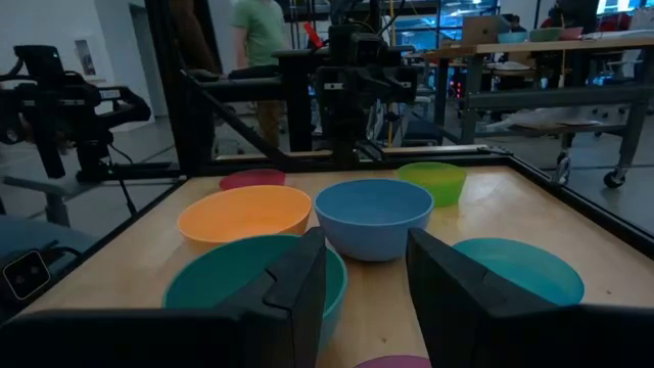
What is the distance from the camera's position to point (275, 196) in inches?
19.23

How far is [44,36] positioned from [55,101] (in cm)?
441.4

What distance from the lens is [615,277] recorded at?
0.353m

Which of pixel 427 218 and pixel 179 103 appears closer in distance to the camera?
pixel 427 218

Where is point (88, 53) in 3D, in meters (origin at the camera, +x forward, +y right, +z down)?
(4.190, -3.074, -1.686)

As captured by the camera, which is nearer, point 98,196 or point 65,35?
point 98,196

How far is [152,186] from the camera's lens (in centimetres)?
78.0

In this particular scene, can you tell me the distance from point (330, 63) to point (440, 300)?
0.626 metres

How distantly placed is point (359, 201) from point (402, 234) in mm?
128

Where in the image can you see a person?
(261, 41)

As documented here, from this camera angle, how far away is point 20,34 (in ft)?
11.753

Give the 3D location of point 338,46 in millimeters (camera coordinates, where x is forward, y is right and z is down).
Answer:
(621, 19, -261)

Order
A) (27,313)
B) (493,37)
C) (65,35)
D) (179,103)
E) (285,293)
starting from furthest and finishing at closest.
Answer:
(65,35) → (493,37) → (179,103) → (27,313) → (285,293)

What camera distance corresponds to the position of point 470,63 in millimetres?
2157

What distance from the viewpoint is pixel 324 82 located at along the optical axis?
55.2cm

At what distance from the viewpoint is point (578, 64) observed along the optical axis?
246.3 centimetres

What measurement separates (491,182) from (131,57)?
5.457 metres

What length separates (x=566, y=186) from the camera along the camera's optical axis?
55.1 cm
